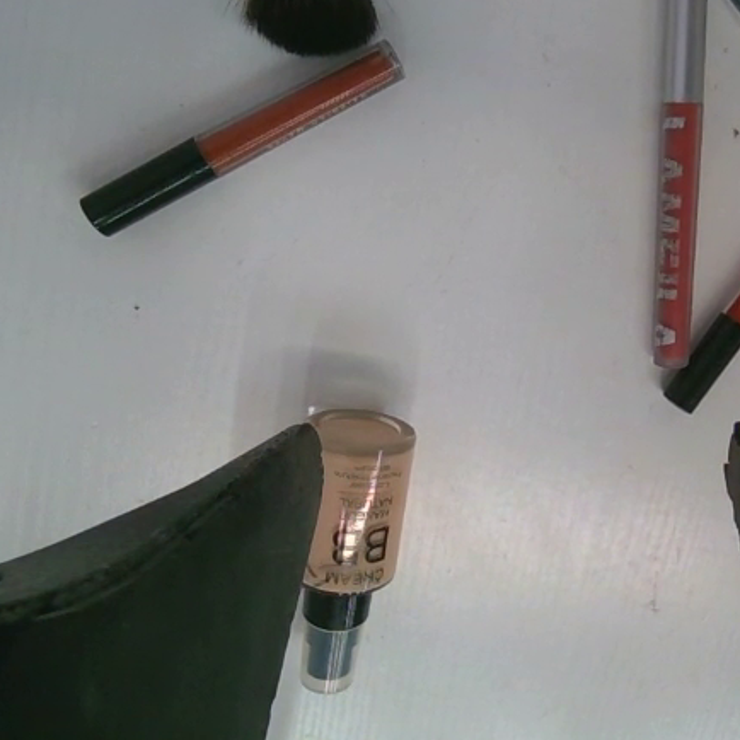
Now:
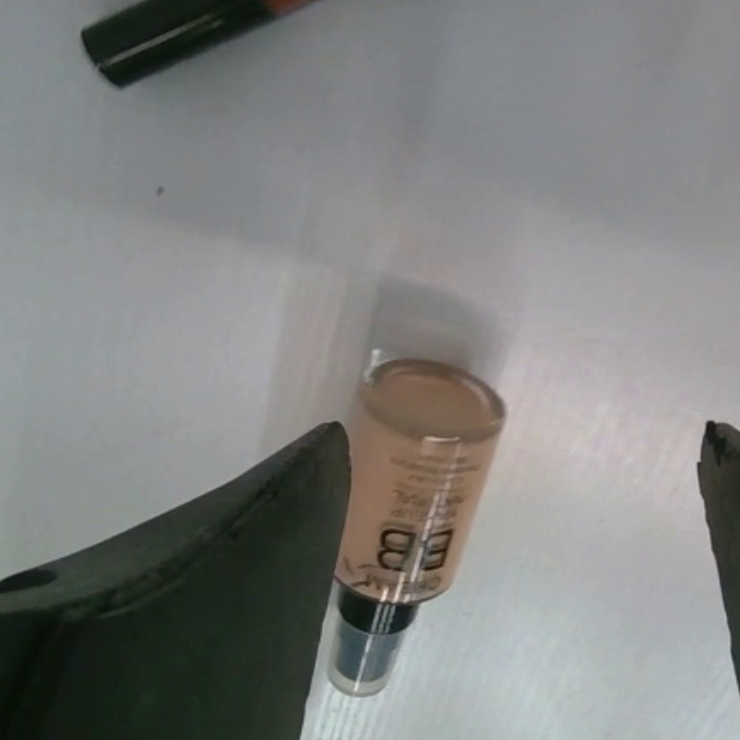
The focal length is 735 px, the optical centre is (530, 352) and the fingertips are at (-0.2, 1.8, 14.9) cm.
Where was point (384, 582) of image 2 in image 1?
[340, 576]
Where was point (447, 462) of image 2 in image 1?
[375, 469]
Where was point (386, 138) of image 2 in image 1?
[303, 250]
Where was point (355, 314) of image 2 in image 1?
[292, 381]
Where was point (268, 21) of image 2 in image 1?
[212, 180]
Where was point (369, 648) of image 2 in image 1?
[334, 646]
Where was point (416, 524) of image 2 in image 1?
[359, 523]
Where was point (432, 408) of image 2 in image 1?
[359, 434]
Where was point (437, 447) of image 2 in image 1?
[366, 460]
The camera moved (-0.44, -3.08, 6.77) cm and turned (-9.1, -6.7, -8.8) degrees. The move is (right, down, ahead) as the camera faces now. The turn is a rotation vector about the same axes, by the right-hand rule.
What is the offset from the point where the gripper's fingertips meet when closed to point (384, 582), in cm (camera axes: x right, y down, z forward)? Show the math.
Same point in image 1: (340, 576)
Lens distortion: small
With the camera's turn undone = (340, 576) rotated by (9.1, 6.7, 8.8) degrees = (412, 427)
Parallax in y = 427 − 582 = -155 px
Pixels from centre = 427 − 352 = 75 px
Depth = (focal length × move down − pixels from centre × move ahead) / parallax = (735 × (-3.08) − 75 × 6.77) / (-155) = (-2263.8 − 507.75) / (-155) = -2771.55 / (-155) = 17.9 cm
Right of the camera = (x − centre x) × depth / focal length = (384 − 530) × 17.9 / 735 = -3.6 cm
Down from the camera = (y − centre y) × depth / focal length = (582 − 352) × 17.9 / 735 = 5.6 cm
Offset = (right, down, depth) − fingertips = (-3.6, 5.6, 17.9) − (-0.2, 1.8, 14.9) = (-3.4, 3.8, 3.0) cm
Between the fingers? no
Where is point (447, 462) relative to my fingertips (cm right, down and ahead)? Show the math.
Same point in image 1: (375, 469)
Lens distortion: small
With the camera's turn undone = (375, 469) rotated by (9.1, 6.7, 8.8) degrees = (457, 333)
Parallax in y = 333 − 462 = -129 px
Pixels from centre = 333 − 352 = -19 px
Depth = (focal length × move down − pixels from centre × move ahead) / parallax = (735 × (-3.08) − (-19) × 6.77) / (-129) = (-2263.8 − (-128.63)) / (-129) = -2135.17 / (-129) = 16.6 cm
Right of the camera = (x − centre x) × depth / focal length = (447 − 530) × 16.6 / 735 = -1.9 cm
Down from the camera = (y − centre y) × depth / focal length = (462 − 352) × 16.6 / 735 = 2.5 cm
Offset = (right, down, depth) − fingertips = (-1.9, 2.5, 16.6) − (-0.2, 1.8, 14.9) = (-1.7, 0.7, 1.7) cm
Between the fingers? maybe
